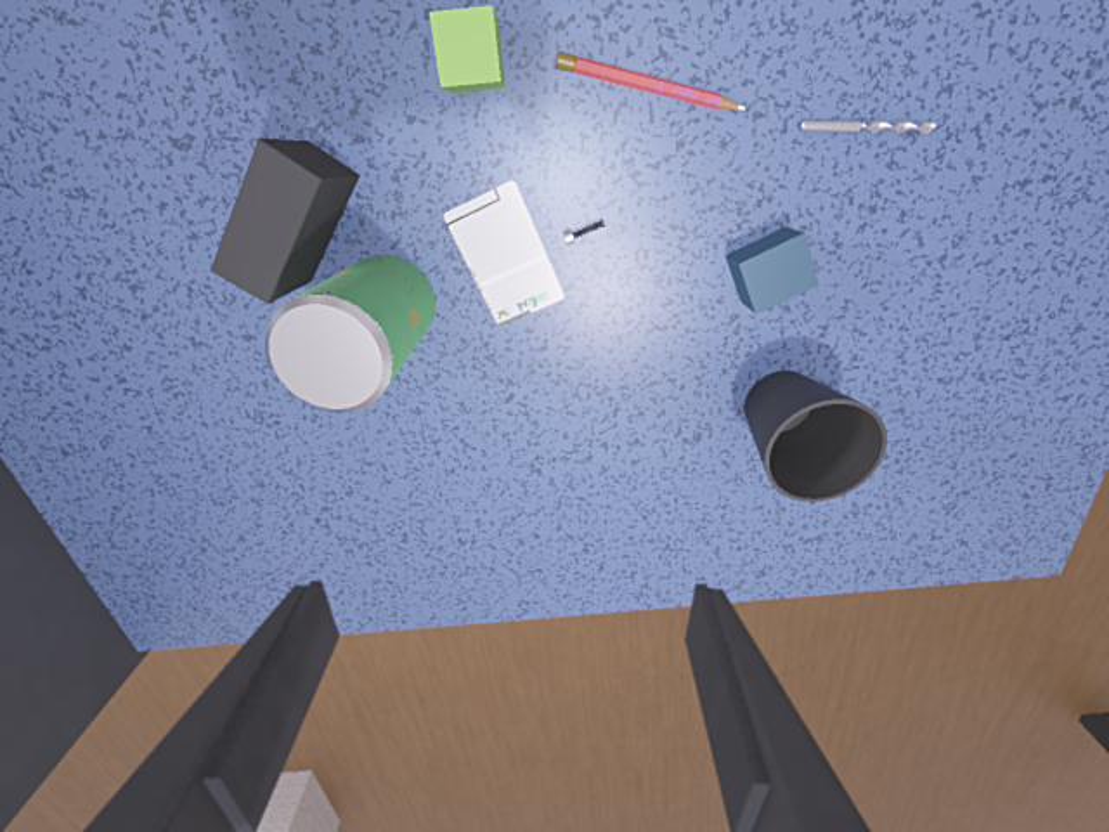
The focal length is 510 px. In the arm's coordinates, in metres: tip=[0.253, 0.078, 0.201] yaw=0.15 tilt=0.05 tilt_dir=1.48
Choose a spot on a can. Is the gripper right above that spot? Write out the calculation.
Can: at (350, 333)
Where the gripper would land: (541, 282)
Offset right in the picture ≈ -0.095 m
Offset up in the picture ≈ 0.001 m
Picture right, in the arm's axes = (cos(yaw), sin(yaw)) = (cos(0.15), sin(0.15)) = (0.989, 0.149)
Picture up, in the arm's axes = (-sin(yaw), cos(yaw)) = (-0.149, 0.989)
Move = offset right × picture right + offset up × picture up = -0.095 × (0.989, 0.149) + 0.001 × (-0.149, 0.989) = (-0.094, -0.013) m
Goal = tip + move = (0.253, 0.078) + (-0.094, -0.013) = (0.159, 0.065) m
Distance to move = √((-0.094)² + (-0.013)²) = 0.095 m
Lined up (within 0.02 m)? 0.095 ≥ 0.02, so no
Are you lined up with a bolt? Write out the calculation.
Bolt: at (576, 234)
Where the gripper would land: (541, 282)
Offset right in the picture ≈ 0.024 m
Offset up in the picture ≈ 0.034 m
Picture right, in the arm's axes = (cos(yaw), sin(yaw)) = (cos(0.15), sin(0.15)) = (0.989, 0.149)
Picture up, in the arm's axes = (-sin(yaw), cos(yaw)) = (-0.149, 0.989)
Move = offset right × picture right + offset up × picture up = 0.024 × (0.989, 0.149) + 0.034 × (-0.149, 0.989) = (0.019, 0.037) m
Goal = tip + move = (0.253, 0.078) + (0.019, 0.037) = (0.272, 0.115) m
Distance to move = √(0.019² + 0.037²) = 0.042 m
Lined up (within 0.02 m)? 0.042 ≥ 0.02, so no
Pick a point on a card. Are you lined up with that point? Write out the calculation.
Card: at (505, 253)
Where the gripper would land: (541, 282)
Offset right in the picture ≈ -0.025 m
Offset up in the picture ≈ 0.020 m
Picture right, in the arm's axes = (cos(yaw), sin(yaw)) = (cos(0.15), sin(0.15)) = (0.989, 0.149)
Picture up, in the arm's axes = (-sin(yaw), cos(yaw)) = (-0.149, 0.989)
Move = offset right × picture right + offset up × picture up = -0.025 × (0.989, 0.149) + 0.020 × (-0.149, 0.989) = (-0.028, 0.016) m
Goal = tip + move = (0.253, 0.078) + (-0.028, 0.016) = (0.225, 0.094) m
Distance to move = √((-0.028)² + 0.016²) = 0.032 m
Lined up (within 0.02 m)? 0.032 ≥ 0.02, so no
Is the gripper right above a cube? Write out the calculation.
Cube: at (468, 49)
Where the gripper would land: (541, 282)
Offset right in the picture ≈ -0.037 m
Offset up in the picture ≈ 0.134 m
Picture right, in the arm's axes = (cos(yaw), sin(yaw)) = (cos(0.15), sin(0.15)) = (0.989, 0.149)
Picture up, in the arm's axes = (-sin(yaw), cos(yaw)) = (-0.149, 0.989)
Move = offset right × picture right + offset up × picture up = -0.037 × (0.989, 0.149) + 0.134 × (-0.149, 0.989) = (-0.057, 0.127) m
Goal = tip + move = (0.253, 0.078) + (-0.057, 0.127) = (0.196, 0.205) m
Distance to move = √((-0.057)² + 0.127²) = 0.139 m
Lined up (within 0.02 m)? 0.139 ≥ 0.02, so no
